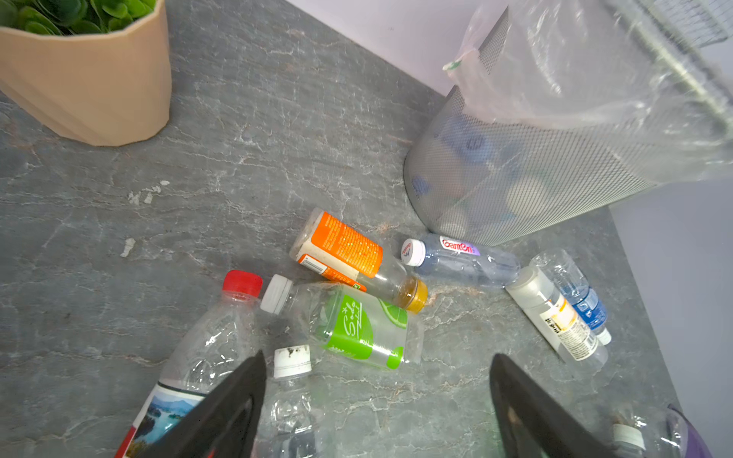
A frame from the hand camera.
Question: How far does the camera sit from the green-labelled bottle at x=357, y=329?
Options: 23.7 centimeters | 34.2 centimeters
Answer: 23.7 centimeters

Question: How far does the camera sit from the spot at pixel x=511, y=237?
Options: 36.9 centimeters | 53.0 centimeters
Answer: 36.9 centimeters

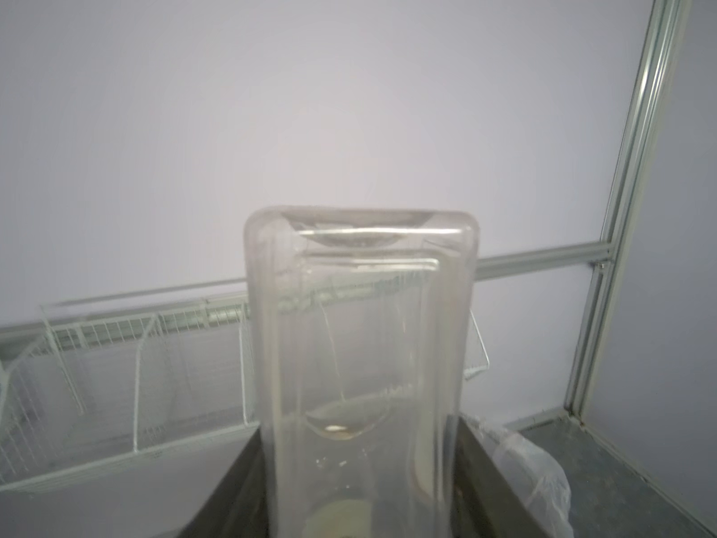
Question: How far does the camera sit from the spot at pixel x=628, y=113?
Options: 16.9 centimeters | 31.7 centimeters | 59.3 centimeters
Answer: 59.3 centimeters

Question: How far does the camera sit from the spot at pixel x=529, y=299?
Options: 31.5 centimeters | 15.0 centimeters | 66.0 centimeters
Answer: 66.0 centimeters

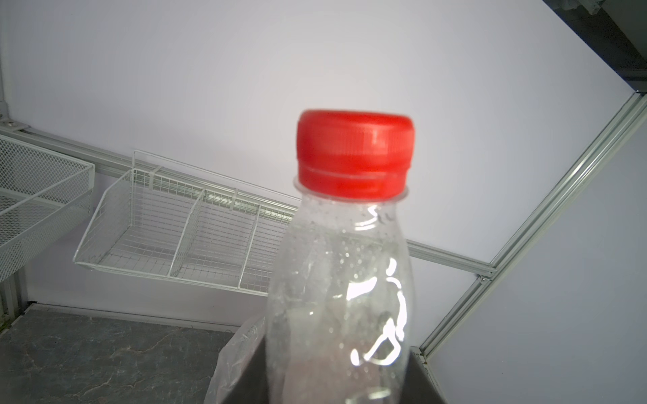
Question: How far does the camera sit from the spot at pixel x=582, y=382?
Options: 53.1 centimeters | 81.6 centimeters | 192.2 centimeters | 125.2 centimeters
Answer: 53.1 centimeters

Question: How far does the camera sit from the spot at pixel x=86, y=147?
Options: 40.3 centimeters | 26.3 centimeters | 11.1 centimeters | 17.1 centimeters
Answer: 40.3 centimeters

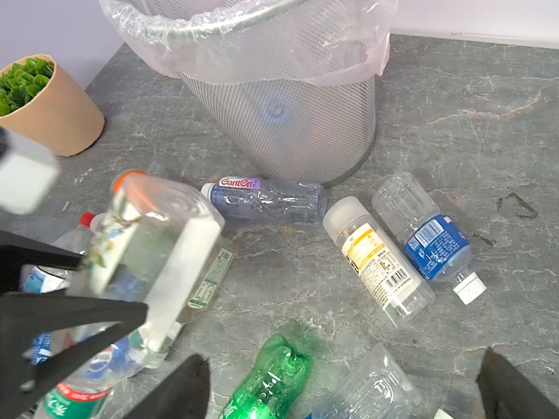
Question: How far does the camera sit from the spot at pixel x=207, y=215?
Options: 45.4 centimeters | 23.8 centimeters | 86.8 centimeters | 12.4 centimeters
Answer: 23.8 centimeters

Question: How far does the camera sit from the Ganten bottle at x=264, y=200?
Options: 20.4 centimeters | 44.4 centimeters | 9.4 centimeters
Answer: 44.4 centimeters

